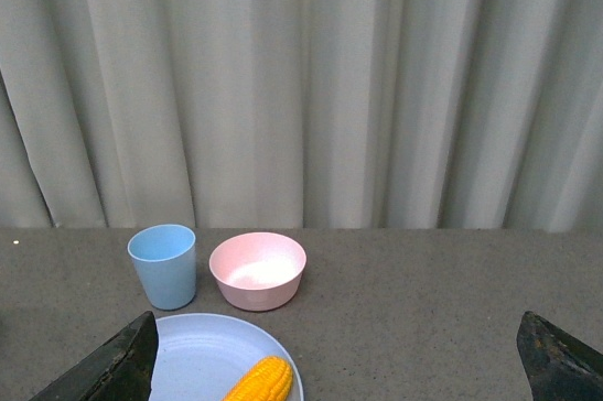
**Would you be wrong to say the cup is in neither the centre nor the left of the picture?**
Yes.

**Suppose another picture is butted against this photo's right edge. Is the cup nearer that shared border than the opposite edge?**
No.

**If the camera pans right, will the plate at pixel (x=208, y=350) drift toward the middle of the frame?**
No.

